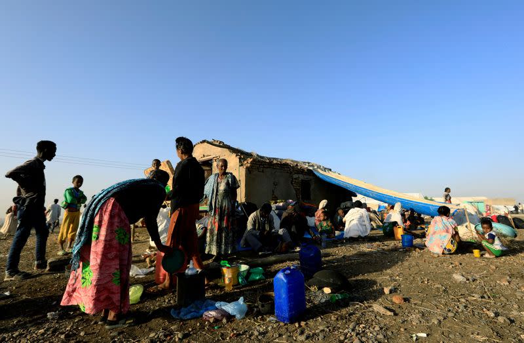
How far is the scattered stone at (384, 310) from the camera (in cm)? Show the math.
Endpoints: (371, 306), (394, 315)
Physical size ≈ 25.9 cm
Size in the image = √((394 - 371)² + (315 - 306)²) = 25 px
Focal length ≈ 270 px
Distance from the camera = focal length · physical size / size in the image = 270 · 25.9 / 25 = 279.7 cm
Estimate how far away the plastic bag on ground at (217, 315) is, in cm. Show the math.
Endpoints: (202, 316), (229, 314)
Physical size ≈ 27.4 cm
Size in the image = √((229 - 202)² + (316 - 314)²) = 27 px
Distance from the camera = focal length · physical size / size in the image = 270 · 27.4 / 27 = 274.0 cm
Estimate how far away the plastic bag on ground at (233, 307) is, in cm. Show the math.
Endpoints: (215, 306), (247, 306)
Physical size ≈ 32.6 cm
Size in the image = 247 - 215 = 32 px
Distance from the camera = focal length · physical size / size in the image = 270 · 32.6 / 32 = 275.1 cm
